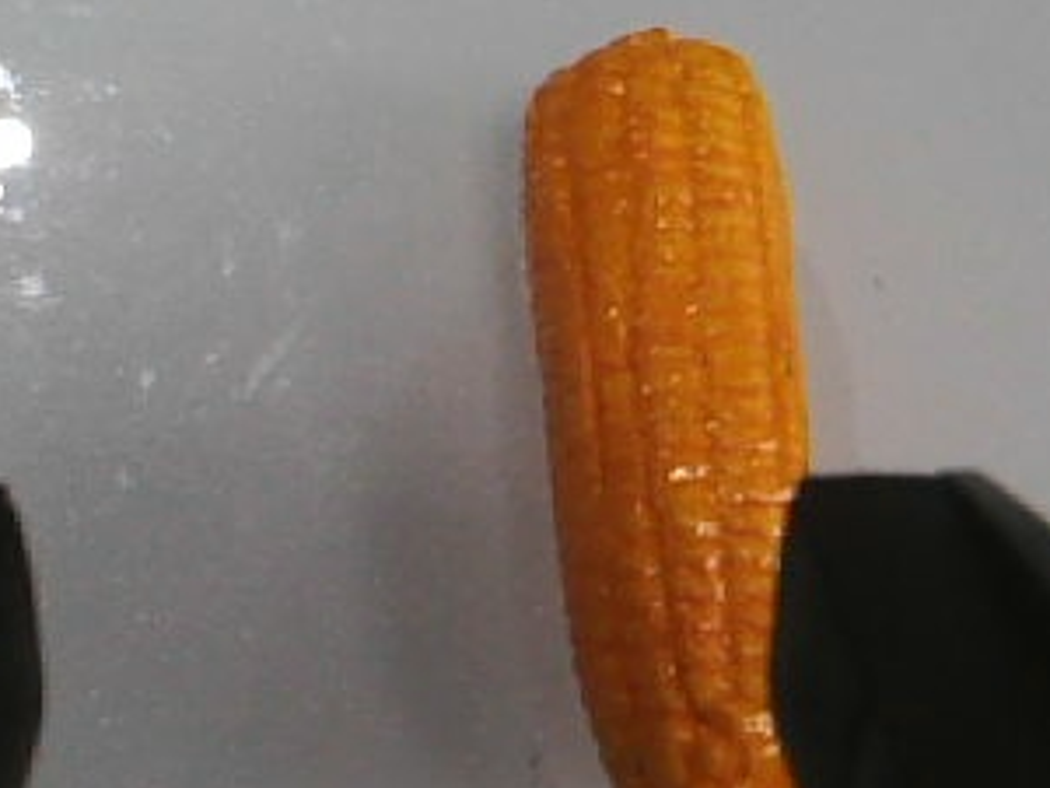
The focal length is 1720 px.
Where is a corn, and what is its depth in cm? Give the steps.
Location: (670, 394)
Endpoints: (555, 479), (810, 454)
Size in pixels = sqrt((810 - 555)^2 + (479 - 454)^2) = 256 px
Actual size: about 3.9 cm
Distance from the camera = focal length * actual size / size in pixels = 1720 * 3.9 / 256 = 26.2 cm
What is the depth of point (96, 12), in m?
0.353
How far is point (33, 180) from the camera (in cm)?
33.5
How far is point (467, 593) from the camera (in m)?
0.293
